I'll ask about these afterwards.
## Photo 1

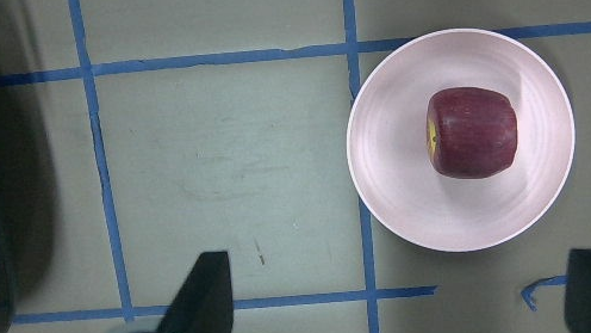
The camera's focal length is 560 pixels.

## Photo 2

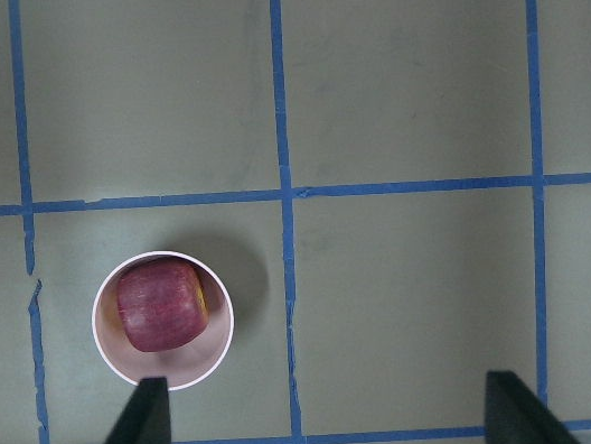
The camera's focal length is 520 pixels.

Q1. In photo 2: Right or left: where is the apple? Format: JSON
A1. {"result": "left"}

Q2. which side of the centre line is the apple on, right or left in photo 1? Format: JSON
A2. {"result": "right"}

